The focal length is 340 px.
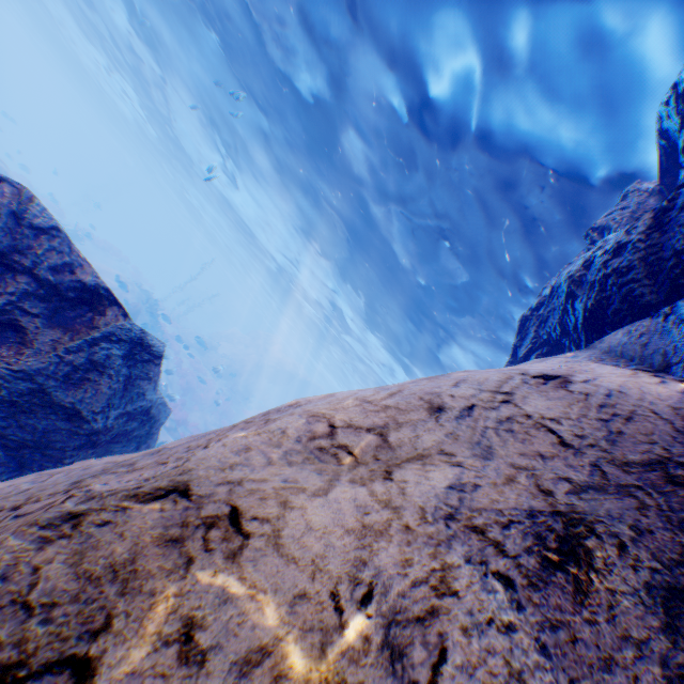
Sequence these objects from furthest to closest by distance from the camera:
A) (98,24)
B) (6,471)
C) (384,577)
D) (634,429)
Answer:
(98,24) → (6,471) → (634,429) → (384,577)

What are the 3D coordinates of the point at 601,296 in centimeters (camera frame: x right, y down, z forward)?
(249, -44, 328)

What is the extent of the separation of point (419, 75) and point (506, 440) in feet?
27.5

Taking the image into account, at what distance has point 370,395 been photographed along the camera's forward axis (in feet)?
7.03

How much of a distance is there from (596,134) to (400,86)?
4.38 meters

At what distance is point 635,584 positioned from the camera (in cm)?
134

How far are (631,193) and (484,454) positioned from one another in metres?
4.93

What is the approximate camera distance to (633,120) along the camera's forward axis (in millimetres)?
5176

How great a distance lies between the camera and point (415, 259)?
12.5m

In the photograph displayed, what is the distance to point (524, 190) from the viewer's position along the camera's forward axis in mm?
7332

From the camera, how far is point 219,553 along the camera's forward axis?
1.17 metres

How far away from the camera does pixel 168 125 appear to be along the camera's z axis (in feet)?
83.6

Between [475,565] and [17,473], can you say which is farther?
[17,473]

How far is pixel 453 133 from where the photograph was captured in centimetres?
766

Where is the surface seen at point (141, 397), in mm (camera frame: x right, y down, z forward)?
(-2767, 760, 4723)

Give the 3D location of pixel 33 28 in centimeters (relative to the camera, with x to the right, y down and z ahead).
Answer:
(-3733, -3798, 4141)

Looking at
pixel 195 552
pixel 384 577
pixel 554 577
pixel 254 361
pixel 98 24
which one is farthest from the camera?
pixel 254 361

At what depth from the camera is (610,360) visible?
285cm

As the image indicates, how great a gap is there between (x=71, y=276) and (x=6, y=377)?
120 centimetres

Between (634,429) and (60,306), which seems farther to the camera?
(60,306)

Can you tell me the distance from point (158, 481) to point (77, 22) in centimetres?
3820

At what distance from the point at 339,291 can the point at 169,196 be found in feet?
152

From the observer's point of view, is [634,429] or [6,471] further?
[6,471]
